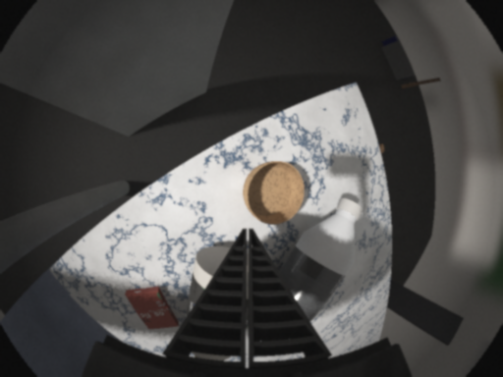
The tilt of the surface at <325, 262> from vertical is 48 deg.
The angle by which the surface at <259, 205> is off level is 0 deg.
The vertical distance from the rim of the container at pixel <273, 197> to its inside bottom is 2 cm.
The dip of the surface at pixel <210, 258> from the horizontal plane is 90 deg.
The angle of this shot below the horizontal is 70 deg.
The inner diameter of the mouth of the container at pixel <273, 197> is 6 cm.
